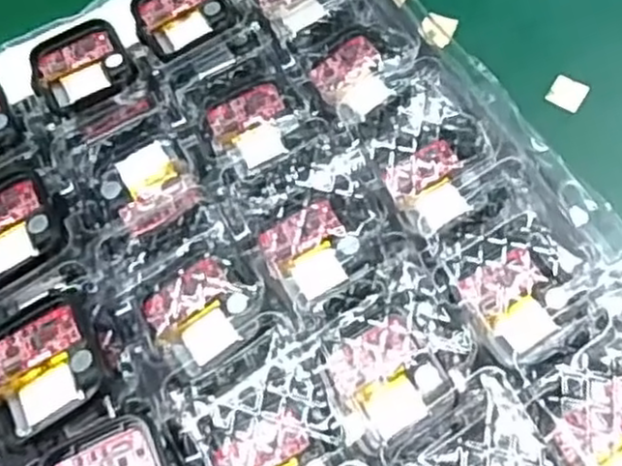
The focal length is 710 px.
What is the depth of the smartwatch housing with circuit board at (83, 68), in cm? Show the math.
Opposite edges: (34, 91), (124, 47)
Physical span ≈ 4.2 cm
Apparent span = sqrt((124 - 34)^2 + (91 - 47)^2) = 100 px
Distance = focal length * physical span / apparent span = 710 * 4.2 / 100 = 29.8 cm
